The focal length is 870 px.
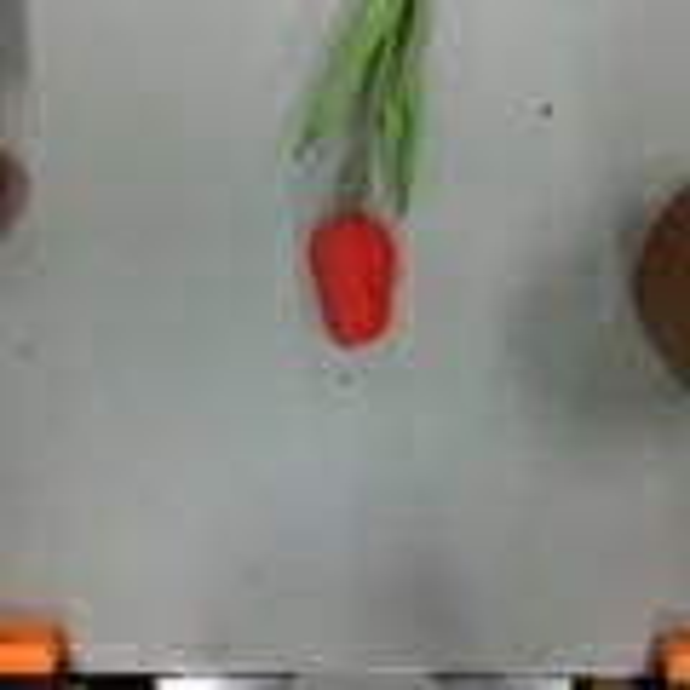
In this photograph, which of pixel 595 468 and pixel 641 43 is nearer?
pixel 641 43

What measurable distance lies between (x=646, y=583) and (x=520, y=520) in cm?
6.4

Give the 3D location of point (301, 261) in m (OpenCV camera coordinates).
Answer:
(-0.026, -0.041, 0.322)

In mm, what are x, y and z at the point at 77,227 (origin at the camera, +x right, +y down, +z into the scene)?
(-107, -52, 317)

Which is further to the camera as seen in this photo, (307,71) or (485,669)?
(485,669)

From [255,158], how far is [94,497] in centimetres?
15.7

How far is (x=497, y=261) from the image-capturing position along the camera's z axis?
1.056 feet

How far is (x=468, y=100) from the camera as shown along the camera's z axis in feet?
0.984

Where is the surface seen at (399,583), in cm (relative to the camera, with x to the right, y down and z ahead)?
(1.1, 9.2, 37.8)

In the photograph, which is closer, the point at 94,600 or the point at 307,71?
the point at 307,71

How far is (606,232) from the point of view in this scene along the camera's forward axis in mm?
318

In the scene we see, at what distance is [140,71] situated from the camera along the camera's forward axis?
11.67 inches

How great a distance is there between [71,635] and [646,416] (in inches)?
10.46

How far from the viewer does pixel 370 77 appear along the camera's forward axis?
0.973ft

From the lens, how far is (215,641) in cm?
39.2

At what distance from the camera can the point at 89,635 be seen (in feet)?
1.284

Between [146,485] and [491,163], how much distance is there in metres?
0.188

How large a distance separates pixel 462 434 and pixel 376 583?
0.080 m

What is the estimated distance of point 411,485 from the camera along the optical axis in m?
0.359

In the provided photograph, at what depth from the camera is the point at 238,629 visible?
0.389 metres

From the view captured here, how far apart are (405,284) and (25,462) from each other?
170 millimetres
